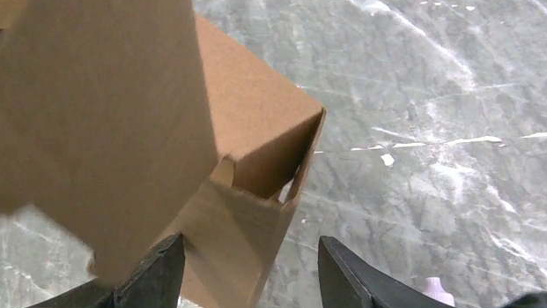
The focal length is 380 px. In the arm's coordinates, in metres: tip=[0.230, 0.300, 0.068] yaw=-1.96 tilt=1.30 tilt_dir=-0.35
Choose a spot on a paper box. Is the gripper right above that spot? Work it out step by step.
Paper box: at (234, 217)
Going straight down, the gripper lands at: (251, 246)
Offset right in the image ~ -0.001 m
Offset up in the image ~ 0.003 m
Image right, in the arm's axes = (cos(yaw), sin(yaw)) = (cos(-1.96), sin(-1.96)) = (-0.379, -0.925)
Image up, in the arm's axes = (-sin(yaw), cos(yaw)) = (0.925, -0.379)
Move = offset right * image right + offset up * image up = -0.001 * (-0.379, -0.925) + 0.003 * (0.925, -0.379) = (0.003, 0.000) m
New position = tip + move = (0.230, 0.300) + (0.003, 0.000) = (0.233, 0.300) m
Length of the move = sqrt(0.003**2 + 0.000**2) = 0.003 m
Lined up (within 0.02 m)? 0.003 < 0.02, so yes
